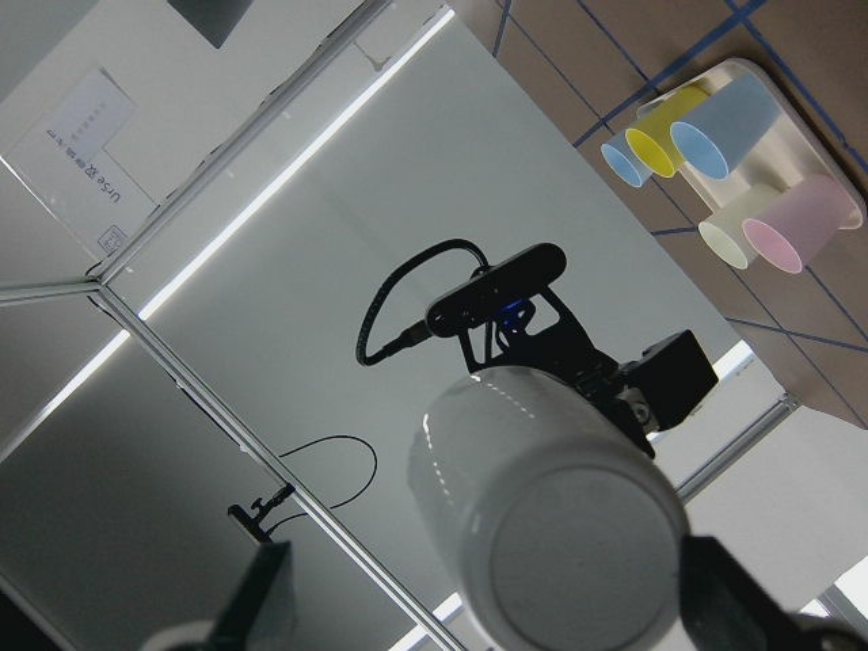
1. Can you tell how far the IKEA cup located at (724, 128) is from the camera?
23.5 inches
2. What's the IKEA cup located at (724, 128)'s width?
2.5 inches
